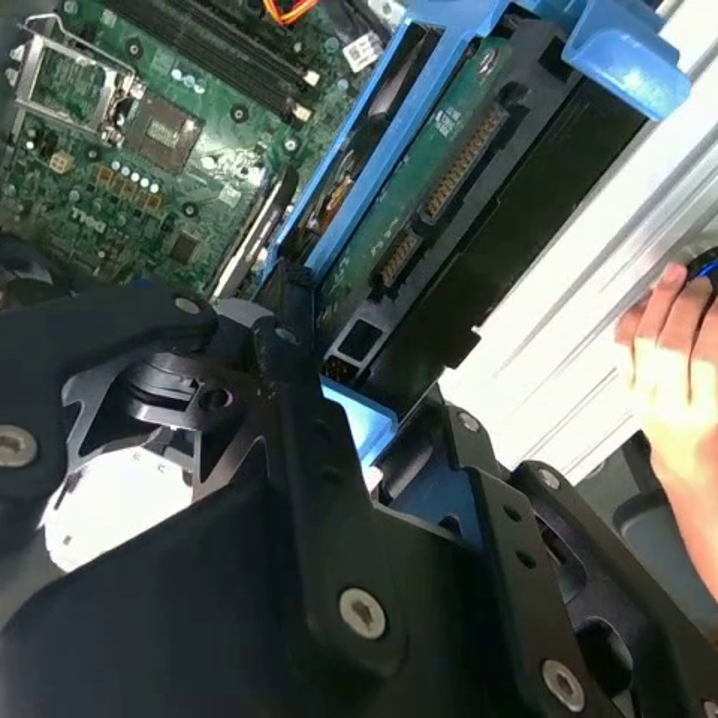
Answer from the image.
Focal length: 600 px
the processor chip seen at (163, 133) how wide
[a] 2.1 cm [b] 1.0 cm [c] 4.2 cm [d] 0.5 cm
c
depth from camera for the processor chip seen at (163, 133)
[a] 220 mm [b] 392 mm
b
